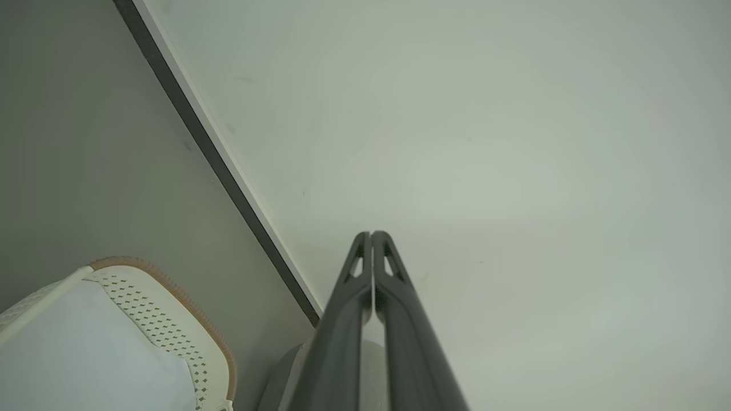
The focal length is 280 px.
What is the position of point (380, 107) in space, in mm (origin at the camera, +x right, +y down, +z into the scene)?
(30, -234, 586)

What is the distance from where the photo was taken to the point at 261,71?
0.57 m

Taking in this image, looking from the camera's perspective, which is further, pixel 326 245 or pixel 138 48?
pixel 326 245

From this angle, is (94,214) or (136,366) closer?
(136,366)

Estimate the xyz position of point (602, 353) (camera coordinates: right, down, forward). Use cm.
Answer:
(82.7, 47.5, 93.8)

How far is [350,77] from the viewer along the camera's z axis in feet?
1.84

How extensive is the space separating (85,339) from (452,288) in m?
0.80

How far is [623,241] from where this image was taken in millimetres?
700

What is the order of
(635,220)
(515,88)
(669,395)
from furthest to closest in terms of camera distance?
(669,395) > (635,220) > (515,88)

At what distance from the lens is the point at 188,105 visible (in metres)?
0.61

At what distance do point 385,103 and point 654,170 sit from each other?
624mm

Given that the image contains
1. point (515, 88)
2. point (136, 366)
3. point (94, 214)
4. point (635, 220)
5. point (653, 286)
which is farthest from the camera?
point (653, 286)

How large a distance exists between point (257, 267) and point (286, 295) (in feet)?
0.53

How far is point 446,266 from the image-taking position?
0.80 m

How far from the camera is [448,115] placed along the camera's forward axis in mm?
583

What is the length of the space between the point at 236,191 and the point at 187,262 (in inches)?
8.84

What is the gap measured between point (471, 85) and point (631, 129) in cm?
35.7

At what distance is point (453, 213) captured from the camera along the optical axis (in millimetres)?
708

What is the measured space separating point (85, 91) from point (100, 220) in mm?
227

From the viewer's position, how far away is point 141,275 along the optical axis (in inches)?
13.99

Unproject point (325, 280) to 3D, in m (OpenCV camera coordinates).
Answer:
(-0.128, 0.197, 0.877)

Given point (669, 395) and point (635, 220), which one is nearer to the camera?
point (635, 220)

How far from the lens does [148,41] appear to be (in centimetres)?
54.6
